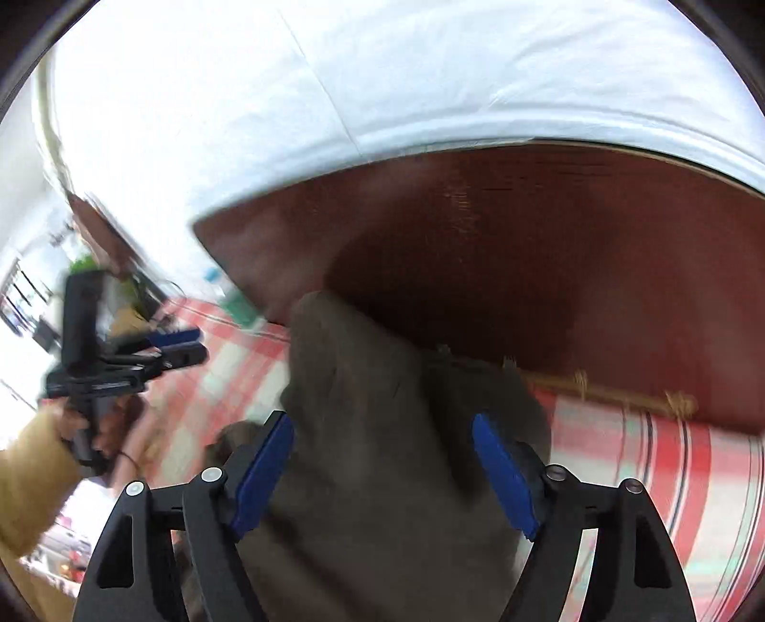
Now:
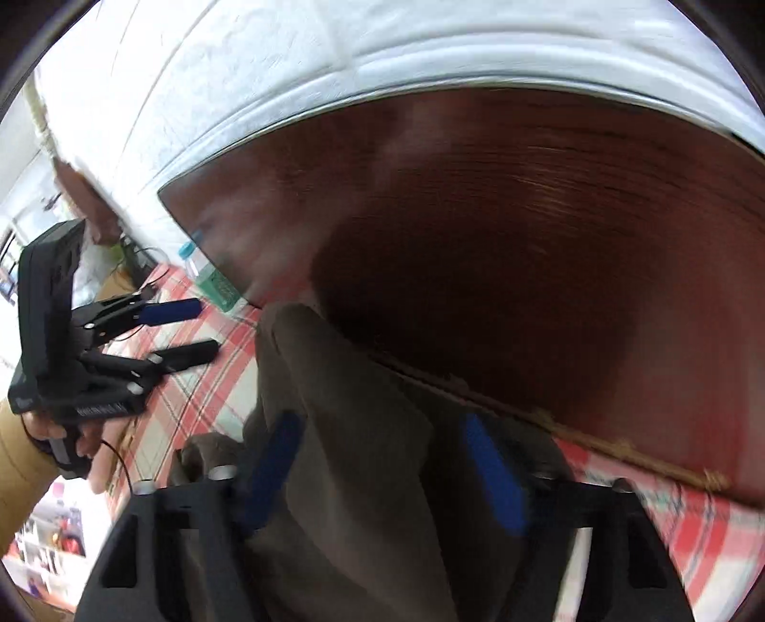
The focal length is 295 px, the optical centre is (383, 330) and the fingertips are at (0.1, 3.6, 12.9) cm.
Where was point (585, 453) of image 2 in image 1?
[554, 399]
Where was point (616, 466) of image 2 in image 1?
[582, 406]
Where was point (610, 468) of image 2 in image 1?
[577, 408]
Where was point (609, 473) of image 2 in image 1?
[577, 413]
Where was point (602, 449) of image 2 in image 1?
[566, 390]
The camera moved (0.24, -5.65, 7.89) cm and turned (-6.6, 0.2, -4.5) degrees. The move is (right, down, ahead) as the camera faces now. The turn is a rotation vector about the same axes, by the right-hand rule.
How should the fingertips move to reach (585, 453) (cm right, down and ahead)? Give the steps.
In image 1: (554, 399)
Lens distortion: too large to triangulate
Depth ≈ 18.7 cm
Right of the camera ≈ 16.9 cm
Down from the camera ≈ 10.3 cm
Offset = (right, down, depth) − fingertips = (16.9, 10.3, 18.7) − (0.1, 3.6, 12.9) = (16.8, 6.7, 5.8) cm
Is that point where the fingertips would close? no
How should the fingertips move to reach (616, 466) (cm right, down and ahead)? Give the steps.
In image 1: (582, 406)
Lens distortion: too large to triangulate
Depth ≈ 16.8 cm
Right of the camera ≈ 19.6 cm
Down from the camera ≈ 11.5 cm
Offset = (right, down, depth) − fingertips = (19.6, 11.5, 16.8) − (0.1, 3.6, 12.9) = (19.5, 7.9, 3.9) cm
Is that point where the fingertips would close? no
